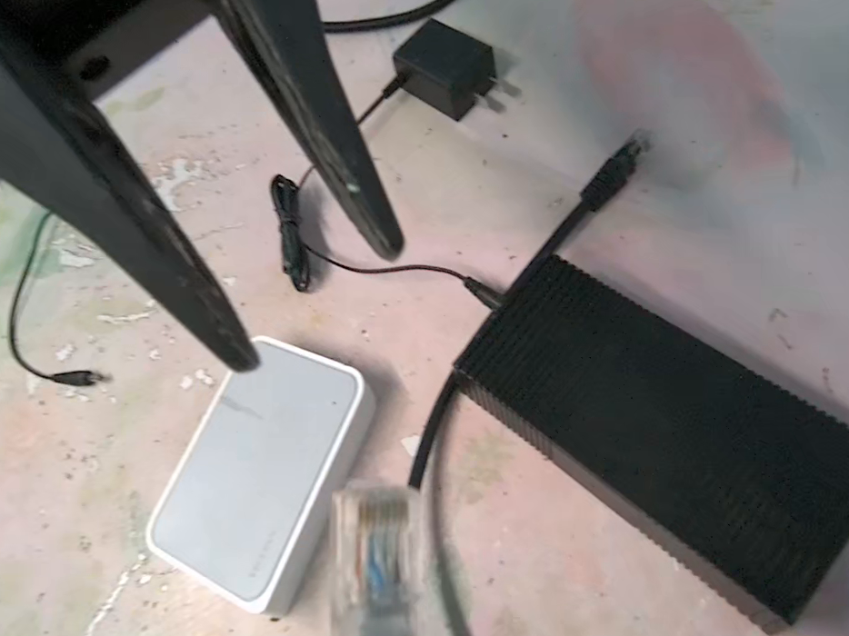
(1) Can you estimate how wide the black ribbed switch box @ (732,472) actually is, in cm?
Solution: Around 6.9 centimetres, I'd say.
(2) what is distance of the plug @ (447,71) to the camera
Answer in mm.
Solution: The plug @ (447,71) sits about 339 millimetres away.
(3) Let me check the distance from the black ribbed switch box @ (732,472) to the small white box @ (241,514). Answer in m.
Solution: Straight line: 0.190 metres.
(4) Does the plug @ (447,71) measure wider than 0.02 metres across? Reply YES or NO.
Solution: YES
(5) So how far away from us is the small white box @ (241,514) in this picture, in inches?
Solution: It's about 10.4 inches away.
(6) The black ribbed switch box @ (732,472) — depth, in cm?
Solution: I'd estimate 21.3 centimetres.
